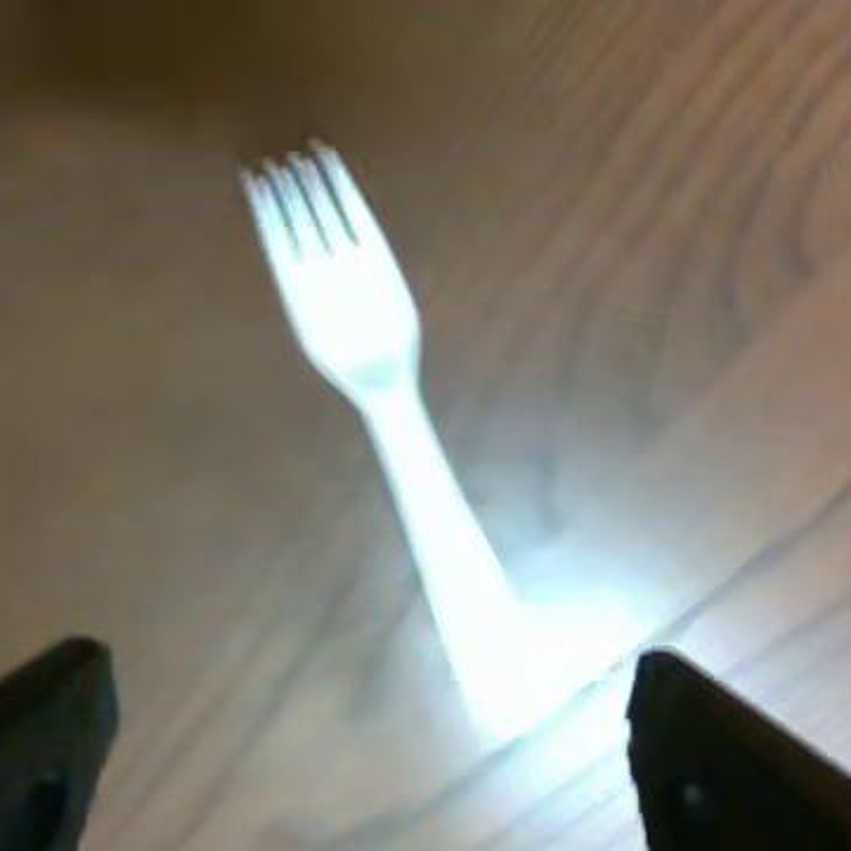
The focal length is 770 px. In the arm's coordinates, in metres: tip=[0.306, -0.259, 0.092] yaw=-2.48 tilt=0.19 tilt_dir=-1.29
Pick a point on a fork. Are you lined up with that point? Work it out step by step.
Fork: at (351, 306)
Where the gripper would land: (338, 461)
Error right in the picture ≈ 0.003 m
Error up in the picture ≈ 0.040 m
Picture right, in the arm's axes = (cos(yaw), sin(yaw)) = (cos(-2.48), sin(-2.48)) = (-0.789, -0.614)
Picture up, in the arm's axes = (-sin(yaw), cos(yaw)) = (0.614, -0.789)
Move = error right · picture right + error up · picture up = 0.003 · (-0.789, -0.614) + 0.040 · (0.614, -0.789) = (0.022, -0.033) m
New position = tip + move = (0.306, -0.259) + (0.022, -0.033) = (0.328, -0.292) m
Length of the move = √(0.022² + (-0.033)²) = 0.040 m
Lined up (within 0.02 m)? 0.040 ≥ 0.02, so no
